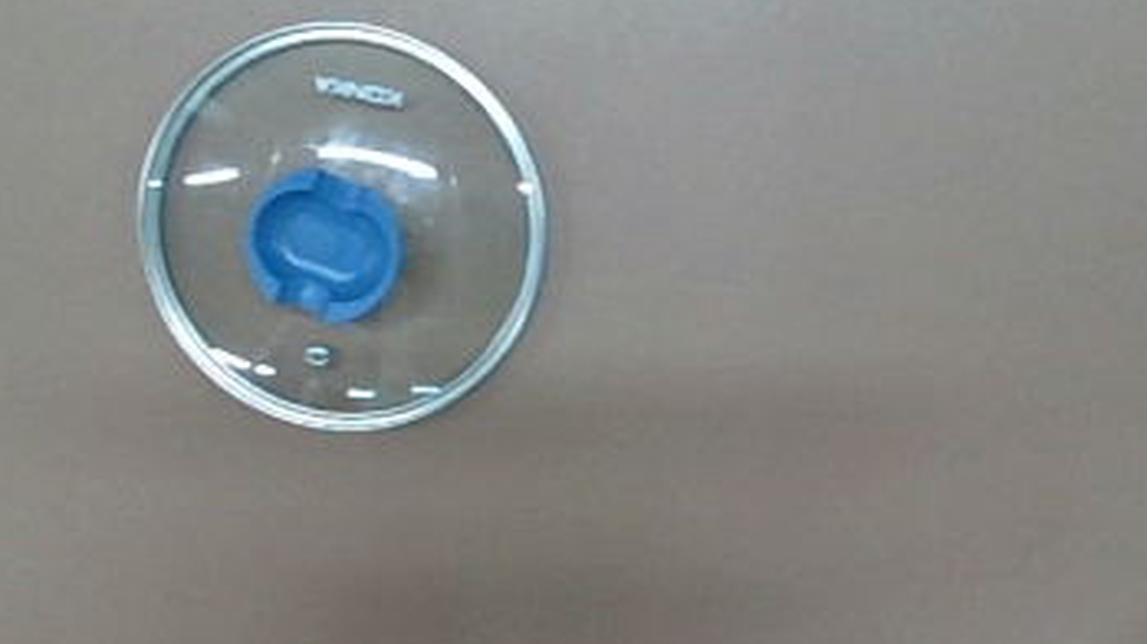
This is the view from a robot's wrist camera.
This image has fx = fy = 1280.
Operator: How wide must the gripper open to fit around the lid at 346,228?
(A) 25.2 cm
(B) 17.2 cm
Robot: (B) 17.2 cm
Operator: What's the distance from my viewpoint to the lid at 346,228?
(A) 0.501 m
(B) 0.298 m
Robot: (A) 0.501 m
